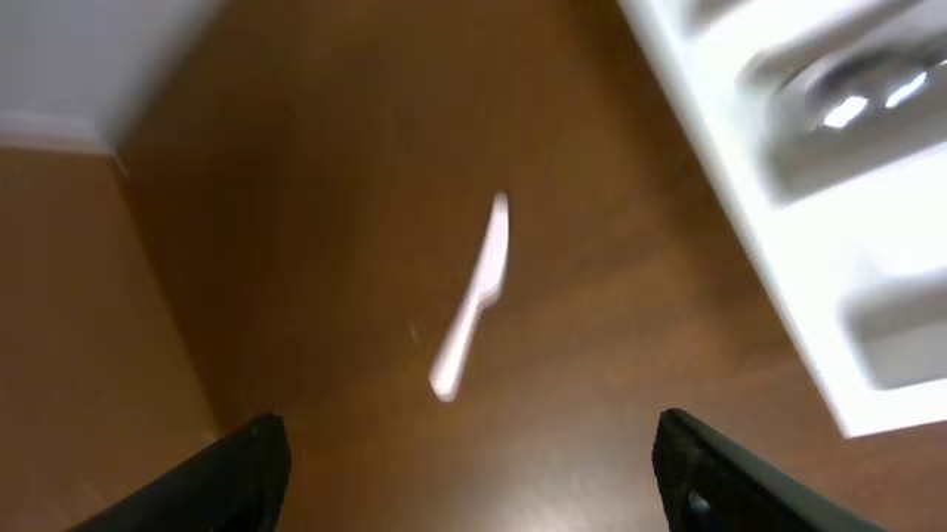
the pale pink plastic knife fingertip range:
28.5 cm
